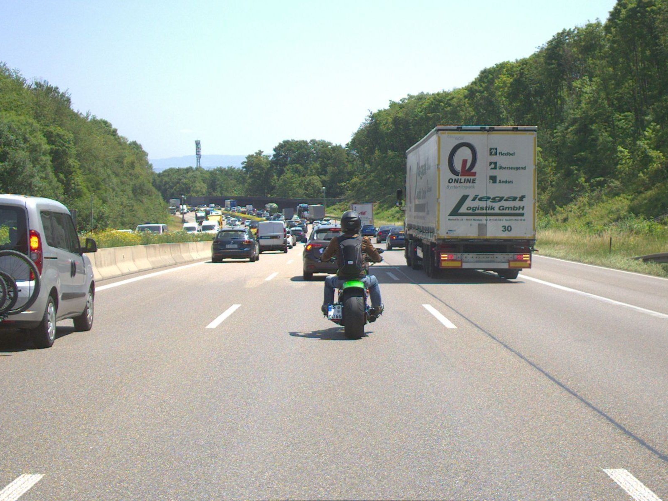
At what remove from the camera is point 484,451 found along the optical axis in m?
9.54

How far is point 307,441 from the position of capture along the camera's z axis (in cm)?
983

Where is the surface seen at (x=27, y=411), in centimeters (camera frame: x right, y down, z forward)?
(-241, 126, 1127)

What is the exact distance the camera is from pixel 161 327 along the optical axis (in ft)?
66.5

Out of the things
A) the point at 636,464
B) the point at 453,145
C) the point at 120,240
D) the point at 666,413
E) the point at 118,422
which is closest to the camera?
the point at 636,464

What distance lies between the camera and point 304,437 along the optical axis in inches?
394

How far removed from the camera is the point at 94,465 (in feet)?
29.0

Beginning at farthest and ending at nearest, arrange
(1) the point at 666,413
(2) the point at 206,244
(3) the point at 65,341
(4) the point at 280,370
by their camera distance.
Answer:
(2) the point at 206,244 > (3) the point at 65,341 > (4) the point at 280,370 > (1) the point at 666,413

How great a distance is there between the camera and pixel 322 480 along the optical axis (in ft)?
27.2

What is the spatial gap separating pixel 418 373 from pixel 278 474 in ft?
19.4

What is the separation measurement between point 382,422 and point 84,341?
7997mm

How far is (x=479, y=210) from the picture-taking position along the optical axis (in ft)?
117

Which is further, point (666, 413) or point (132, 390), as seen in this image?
point (132, 390)

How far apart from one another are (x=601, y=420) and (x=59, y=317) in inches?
321

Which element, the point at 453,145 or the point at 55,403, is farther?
the point at 453,145

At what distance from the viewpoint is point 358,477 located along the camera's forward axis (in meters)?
8.51

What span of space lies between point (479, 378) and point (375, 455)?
4.59 meters

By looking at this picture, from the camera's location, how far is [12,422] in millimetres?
10949

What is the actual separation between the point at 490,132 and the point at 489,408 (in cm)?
2458

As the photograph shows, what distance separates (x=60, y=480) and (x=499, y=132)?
2825cm

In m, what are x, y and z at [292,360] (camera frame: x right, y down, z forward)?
(-0.45, 1.19, 15.55)

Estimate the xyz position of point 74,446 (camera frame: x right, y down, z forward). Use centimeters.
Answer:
(-174, 130, 962)

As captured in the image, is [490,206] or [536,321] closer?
[536,321]
